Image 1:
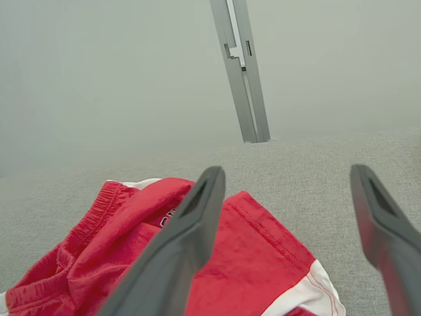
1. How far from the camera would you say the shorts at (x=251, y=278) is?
24.3 centimetres
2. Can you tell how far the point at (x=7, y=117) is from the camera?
107.6 centimetres
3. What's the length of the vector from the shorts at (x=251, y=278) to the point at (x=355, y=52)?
62.3 centimetres
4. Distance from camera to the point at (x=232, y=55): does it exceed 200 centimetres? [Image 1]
No
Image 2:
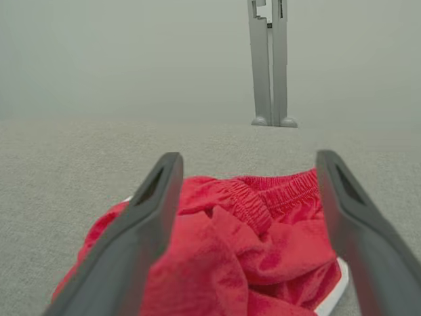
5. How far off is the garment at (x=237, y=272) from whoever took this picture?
17.9 centimetres
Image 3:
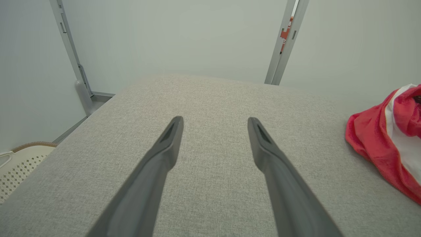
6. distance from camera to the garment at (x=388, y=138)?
22.3 centimetres
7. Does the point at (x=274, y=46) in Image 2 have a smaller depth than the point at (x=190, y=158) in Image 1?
No
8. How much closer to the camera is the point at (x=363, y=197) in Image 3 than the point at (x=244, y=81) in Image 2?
55.7 centimetres
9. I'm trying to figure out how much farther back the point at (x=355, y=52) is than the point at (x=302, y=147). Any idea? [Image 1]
20.7 centimetres
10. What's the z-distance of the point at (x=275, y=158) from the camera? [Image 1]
45.1 centimetres
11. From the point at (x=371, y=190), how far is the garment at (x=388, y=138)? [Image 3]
8.1 centimetres
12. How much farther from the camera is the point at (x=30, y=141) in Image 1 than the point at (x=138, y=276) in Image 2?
101.6 centimetres
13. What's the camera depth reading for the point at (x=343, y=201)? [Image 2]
8.5 centimetres
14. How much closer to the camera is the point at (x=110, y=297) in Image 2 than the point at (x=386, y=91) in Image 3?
69.3 centimetres
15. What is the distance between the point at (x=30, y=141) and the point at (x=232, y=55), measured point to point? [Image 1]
71.0 centimetres
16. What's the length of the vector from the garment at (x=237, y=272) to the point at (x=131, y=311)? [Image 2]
11.2 centimetres
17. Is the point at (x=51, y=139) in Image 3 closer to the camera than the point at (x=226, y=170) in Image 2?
No
